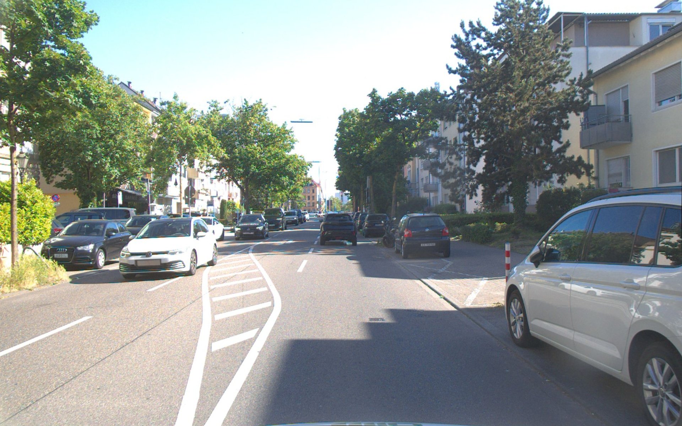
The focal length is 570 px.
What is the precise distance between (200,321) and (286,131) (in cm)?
4644

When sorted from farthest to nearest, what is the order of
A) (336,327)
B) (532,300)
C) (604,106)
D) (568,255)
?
(604,106)
(336,327)
(532,300)
(568,255)

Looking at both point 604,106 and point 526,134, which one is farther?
point 604,106

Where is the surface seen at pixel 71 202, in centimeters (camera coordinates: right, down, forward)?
(-2237, -53, 4661)

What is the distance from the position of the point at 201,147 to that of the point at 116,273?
13.8 m

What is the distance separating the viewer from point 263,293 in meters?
10.9

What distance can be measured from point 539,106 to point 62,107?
762 inches

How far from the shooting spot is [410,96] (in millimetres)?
25457

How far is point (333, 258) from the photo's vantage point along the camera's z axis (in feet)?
62.1

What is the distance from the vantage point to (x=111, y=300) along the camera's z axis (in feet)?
34.8

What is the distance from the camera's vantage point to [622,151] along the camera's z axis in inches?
1070

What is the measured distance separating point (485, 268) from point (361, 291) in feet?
17.2

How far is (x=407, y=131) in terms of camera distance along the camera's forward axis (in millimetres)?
26193

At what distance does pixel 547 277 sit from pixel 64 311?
25.4 ft

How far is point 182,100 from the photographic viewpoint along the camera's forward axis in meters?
29.2

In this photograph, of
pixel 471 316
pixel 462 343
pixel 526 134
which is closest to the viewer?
pixel 462 343

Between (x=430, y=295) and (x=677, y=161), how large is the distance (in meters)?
17.2

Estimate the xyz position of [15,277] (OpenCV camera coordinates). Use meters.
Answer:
(-7.47, 1.46, 12.93)

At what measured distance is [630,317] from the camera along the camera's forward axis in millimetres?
4282

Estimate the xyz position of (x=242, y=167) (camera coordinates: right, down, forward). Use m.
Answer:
(-9.51, -3.66, 52.17)

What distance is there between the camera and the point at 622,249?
15.0ft

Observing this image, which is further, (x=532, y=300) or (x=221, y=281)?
(x=221, y=281)

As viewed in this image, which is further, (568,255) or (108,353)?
(108,353)
